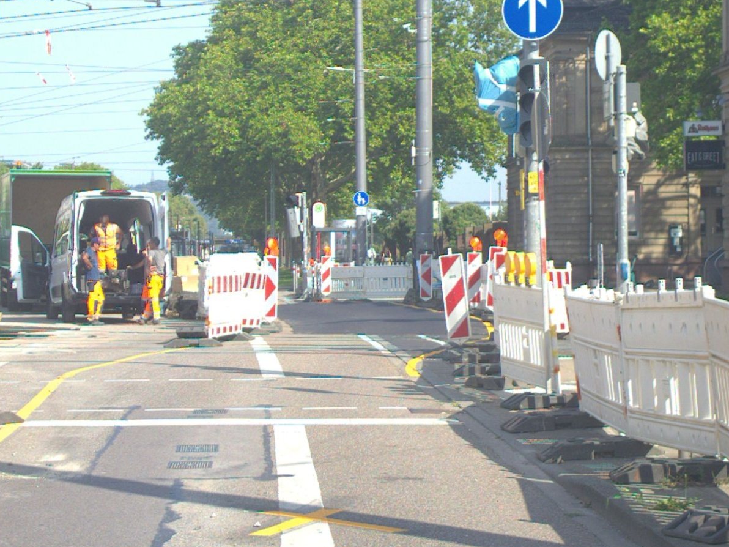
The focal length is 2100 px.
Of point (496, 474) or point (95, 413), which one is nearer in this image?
point (496, 474)

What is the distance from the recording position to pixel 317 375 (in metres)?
22.6

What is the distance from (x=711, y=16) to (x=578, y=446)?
2350 inches

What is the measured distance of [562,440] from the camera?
50.7 feet

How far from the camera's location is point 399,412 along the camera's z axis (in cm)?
1803

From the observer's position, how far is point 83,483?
13463 mm

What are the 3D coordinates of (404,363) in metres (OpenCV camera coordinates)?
(0.46, 1.04, 24.47)

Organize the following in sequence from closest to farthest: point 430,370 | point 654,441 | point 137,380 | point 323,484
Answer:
point 323,484 < point 654,441 < point 137,380 < point 430,370

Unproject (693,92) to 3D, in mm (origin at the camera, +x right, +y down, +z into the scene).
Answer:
(11300, -6204, 72487)

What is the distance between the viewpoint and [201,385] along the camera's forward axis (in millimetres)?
21275

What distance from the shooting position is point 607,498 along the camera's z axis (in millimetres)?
11936

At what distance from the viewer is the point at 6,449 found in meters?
15.1

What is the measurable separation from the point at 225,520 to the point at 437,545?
148 centimetres

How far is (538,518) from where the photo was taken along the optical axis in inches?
443

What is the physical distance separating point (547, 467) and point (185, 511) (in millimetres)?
3189

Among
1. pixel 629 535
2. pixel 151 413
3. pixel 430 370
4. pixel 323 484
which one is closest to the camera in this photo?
pixel 629 535

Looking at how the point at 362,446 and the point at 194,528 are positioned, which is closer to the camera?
the point at 194,528

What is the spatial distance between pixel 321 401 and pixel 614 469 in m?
6.20

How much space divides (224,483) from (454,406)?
6.23 metres

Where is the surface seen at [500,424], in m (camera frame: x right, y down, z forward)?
(1.09, 1.20, 16.81)

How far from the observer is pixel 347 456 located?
1447 centimetres

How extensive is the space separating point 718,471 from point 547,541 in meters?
1.87

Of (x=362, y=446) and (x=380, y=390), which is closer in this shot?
(x=362, y=446)
